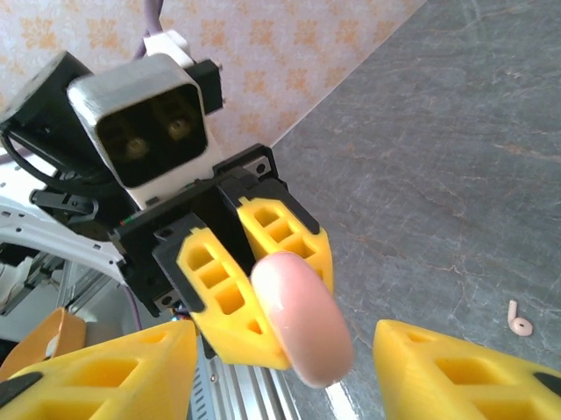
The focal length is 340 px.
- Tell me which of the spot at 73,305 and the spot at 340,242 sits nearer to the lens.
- The spot at 340,242.
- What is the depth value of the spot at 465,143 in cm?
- 44.7 cm.
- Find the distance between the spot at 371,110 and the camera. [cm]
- 59.4 cm.
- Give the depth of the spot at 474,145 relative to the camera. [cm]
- 43.6 cm.
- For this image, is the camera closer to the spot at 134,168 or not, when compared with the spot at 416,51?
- Yes.
